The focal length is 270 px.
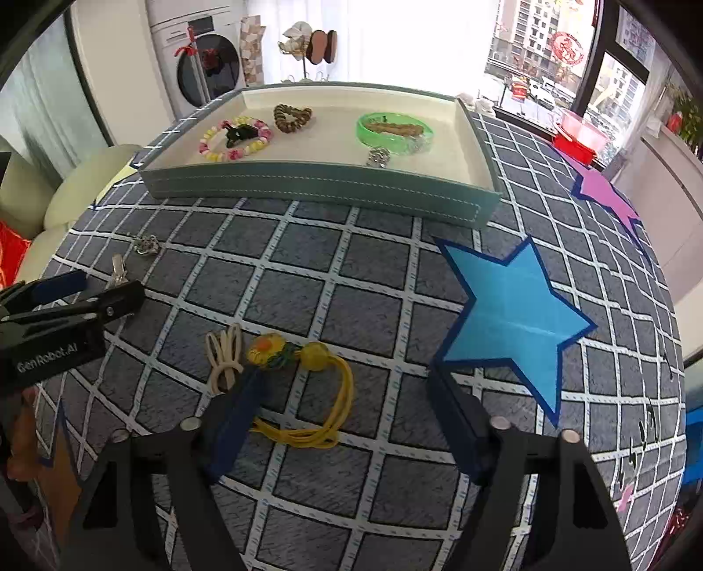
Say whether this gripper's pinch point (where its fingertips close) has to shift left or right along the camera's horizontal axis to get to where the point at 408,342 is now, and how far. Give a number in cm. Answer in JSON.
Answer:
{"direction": "right", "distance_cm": 3.1}

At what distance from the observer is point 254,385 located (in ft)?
0.317

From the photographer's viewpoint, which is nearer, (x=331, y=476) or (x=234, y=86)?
(x=331, y=476)

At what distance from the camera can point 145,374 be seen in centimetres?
11.8

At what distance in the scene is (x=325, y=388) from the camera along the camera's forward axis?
119 millimetres

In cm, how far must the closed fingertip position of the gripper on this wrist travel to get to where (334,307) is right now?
3.5

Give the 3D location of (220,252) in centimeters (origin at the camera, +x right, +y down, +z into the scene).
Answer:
(-8.0, -3.1, 15.9)

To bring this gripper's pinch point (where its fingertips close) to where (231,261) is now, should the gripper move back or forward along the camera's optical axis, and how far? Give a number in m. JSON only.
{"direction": "forward", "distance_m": 0.026}

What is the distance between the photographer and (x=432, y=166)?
20.4cm

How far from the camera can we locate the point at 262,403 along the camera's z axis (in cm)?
11.5

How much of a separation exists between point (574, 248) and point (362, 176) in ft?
0.619

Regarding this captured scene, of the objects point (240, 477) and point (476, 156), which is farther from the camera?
point (476, 156)

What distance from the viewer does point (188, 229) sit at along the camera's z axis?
0.563 feet

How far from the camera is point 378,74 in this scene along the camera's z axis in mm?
1247

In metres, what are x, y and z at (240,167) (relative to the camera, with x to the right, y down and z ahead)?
(-0.070, -0.090, 0.158)

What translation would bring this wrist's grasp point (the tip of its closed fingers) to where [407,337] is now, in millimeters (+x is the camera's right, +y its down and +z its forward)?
(31, -18, 2)

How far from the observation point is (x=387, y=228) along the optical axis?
16.7 cm

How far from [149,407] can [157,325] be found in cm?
5.0

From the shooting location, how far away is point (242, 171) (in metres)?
0.162

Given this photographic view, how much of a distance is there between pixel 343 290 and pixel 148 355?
0.120 meters

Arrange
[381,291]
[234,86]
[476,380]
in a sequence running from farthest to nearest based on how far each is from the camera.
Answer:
[234,86], [381,291], [476,380]

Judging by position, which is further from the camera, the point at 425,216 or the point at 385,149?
the point at 385,149

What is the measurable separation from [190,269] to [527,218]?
25.6 cm

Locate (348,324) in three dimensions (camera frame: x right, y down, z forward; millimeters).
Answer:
(2, 12, 135)

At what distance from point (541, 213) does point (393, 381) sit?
0.661ft

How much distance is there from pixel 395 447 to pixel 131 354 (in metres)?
0.155

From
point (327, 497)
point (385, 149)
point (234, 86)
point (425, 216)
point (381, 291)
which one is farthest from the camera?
point (234, 86)
